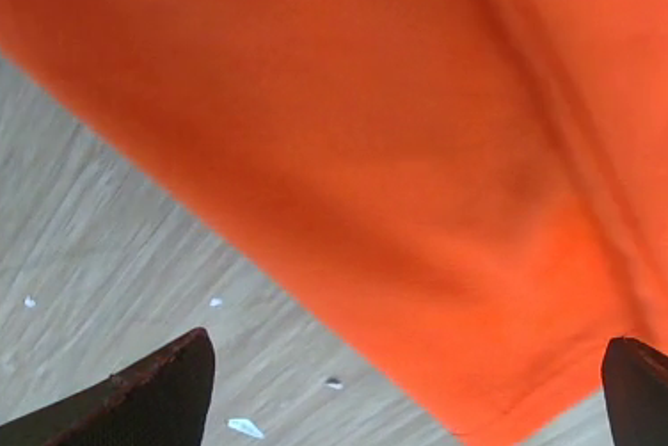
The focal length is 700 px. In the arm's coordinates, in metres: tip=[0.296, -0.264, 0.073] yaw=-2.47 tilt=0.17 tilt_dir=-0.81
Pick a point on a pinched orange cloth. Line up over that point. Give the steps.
Pinched orange cloth: at (532, 96)
Where the gripper would land: (418, 204)
Gap right in the image ≈ 0.027 m
Gap up in the image ≈ 0.032 m
Image right, in the arm's axes = (cos(yaw), sin(yaw)) = (cos(-2.47), sin(-2.47)) = (-0.783, -0.622)
Image up, in the arm's axes = (-sin(yaw), cos(yaw)) = (0.622, -0.783)
Move = gap right × image right + gap up × image up = 0.027 × (-0.783, -0.622) + 0.032 × (0.622, -0.783) = (-0.001, -0.042) m
Target = tip + move = (0.296, -0.264) + (-0.001, -0.042) = (0.295, -0.306) m
Length of the move = √((-0.001)² + (-0.042)²) = 0.042 m
Lined up before moving (within 0.02 m)? 0.042 ≥ 0.02, so no
